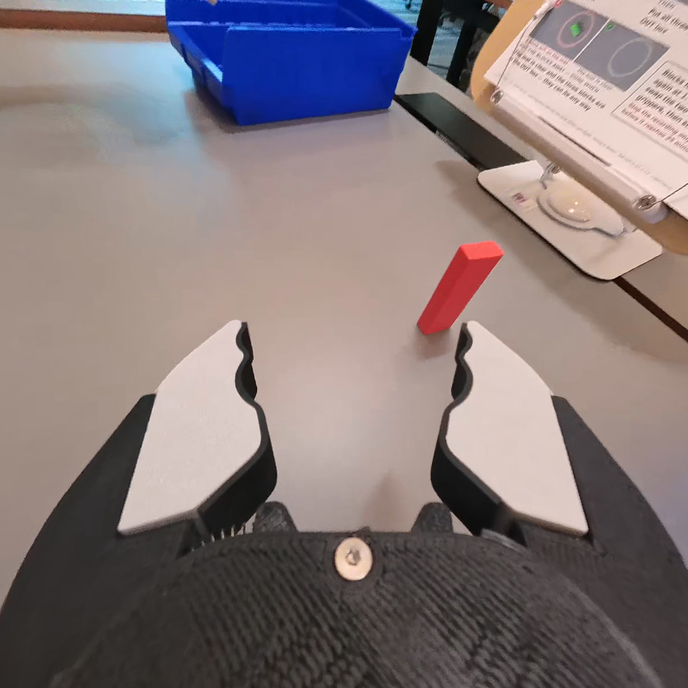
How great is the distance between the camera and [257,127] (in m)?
0.432

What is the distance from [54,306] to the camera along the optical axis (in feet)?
0.814

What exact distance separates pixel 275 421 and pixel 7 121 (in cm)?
46.6

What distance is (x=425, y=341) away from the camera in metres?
0.278

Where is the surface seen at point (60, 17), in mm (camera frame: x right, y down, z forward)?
(-441, -509, 498)

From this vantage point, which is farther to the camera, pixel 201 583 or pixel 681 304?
pixel 681 304

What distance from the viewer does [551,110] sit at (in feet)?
1.002

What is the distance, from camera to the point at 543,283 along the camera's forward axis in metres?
0.341

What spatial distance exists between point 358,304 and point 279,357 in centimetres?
8.9

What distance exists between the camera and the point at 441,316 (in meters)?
0.263

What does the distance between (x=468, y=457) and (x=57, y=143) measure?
0.506 m

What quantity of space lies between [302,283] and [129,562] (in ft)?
0.844

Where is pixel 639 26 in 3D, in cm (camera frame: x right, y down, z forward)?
(25.8, -27.7, 26.2)

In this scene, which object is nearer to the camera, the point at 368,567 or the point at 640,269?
the point at 368,567

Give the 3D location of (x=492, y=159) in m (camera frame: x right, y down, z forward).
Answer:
(0.230, -0.285, 0.476)

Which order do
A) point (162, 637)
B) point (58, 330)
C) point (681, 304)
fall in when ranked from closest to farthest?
1. point (162, 637)
2. point (58, 330)
3. point (681, 304)

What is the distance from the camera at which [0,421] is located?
202mm

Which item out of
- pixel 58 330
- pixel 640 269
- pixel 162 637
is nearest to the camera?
pixel 162 637

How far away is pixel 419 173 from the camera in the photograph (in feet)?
1.408

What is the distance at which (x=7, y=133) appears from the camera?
0.350 meters

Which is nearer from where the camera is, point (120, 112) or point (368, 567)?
point (368, 567)

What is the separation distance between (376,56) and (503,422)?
1.836 feet

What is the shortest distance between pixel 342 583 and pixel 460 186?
0.480 m
